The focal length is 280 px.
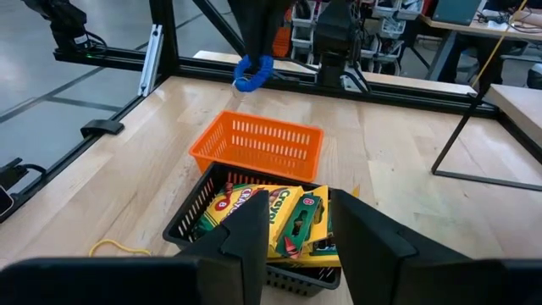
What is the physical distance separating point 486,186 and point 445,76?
7.176ft

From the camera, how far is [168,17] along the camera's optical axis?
55.0cm

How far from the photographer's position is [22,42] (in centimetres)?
286.5

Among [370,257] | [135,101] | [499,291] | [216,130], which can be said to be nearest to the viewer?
[499,291]

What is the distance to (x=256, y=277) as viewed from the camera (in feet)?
0.245

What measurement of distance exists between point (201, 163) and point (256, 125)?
4.31 inches

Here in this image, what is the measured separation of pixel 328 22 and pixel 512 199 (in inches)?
16.30

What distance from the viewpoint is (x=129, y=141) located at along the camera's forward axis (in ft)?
1.390

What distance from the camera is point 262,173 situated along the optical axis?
1.010 feet

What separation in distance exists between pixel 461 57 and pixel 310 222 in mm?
2459

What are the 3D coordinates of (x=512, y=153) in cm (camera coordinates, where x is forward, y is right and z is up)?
(48.2, 42.9, -0.1)

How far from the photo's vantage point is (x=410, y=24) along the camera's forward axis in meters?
1.910

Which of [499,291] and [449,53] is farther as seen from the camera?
[449,53]

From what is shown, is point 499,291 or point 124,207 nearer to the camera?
point 499,291

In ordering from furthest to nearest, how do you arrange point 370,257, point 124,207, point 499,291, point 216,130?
point 216,130, point 124,207, point 370,257, point 499,291

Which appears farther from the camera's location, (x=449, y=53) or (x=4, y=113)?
(x=449, y=53)

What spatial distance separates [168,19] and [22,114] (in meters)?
1.958

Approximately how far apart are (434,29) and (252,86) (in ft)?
7.184

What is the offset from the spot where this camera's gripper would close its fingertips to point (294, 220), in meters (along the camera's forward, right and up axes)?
(0.142, 0.009, -0.043)

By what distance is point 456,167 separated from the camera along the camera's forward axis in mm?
438

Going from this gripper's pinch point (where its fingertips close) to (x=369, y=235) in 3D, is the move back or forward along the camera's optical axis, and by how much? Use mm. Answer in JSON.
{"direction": "back", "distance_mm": 38}

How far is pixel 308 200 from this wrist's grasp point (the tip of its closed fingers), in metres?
0.162

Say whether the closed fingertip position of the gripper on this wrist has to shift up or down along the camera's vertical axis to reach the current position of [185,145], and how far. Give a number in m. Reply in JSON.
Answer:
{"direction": "up", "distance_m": 0.031}

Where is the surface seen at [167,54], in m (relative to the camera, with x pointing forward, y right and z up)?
(0.589, -0.228, 0.213)

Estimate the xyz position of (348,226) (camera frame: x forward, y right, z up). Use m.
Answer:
(0.085, 0.024, -0.023)

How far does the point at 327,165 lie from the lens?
0.418 m

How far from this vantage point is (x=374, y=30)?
1.960 meters
